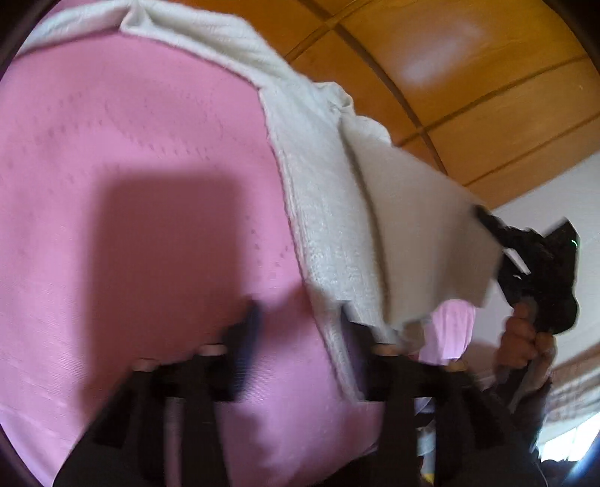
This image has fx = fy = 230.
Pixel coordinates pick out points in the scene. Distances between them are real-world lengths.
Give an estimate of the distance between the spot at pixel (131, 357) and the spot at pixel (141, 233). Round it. 7 centimetres.
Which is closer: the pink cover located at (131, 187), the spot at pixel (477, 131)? The pink cover located at (131, 187).
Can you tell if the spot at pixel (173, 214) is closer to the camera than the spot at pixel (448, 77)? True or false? True.
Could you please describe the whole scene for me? A pink cover with a pattern of small holes fills much of the view, with a whitish cloth lying along its edge and partly lifted. Behind it is a glossy brown wooden panel with dark lines, and on the right a hand holds a black gripper tool near the raised cloth. Blurry dark gripper fingers appear at the bottom of the photo.
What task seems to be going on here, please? Handling or folding bedding
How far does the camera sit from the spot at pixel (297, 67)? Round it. 39 centimetres.
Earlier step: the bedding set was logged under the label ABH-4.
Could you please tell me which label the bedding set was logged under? ABH-4
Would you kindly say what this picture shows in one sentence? The picture shows black hand-held grippers working around a pink cover and a whitish cloth, beside a shiny wooden panel.
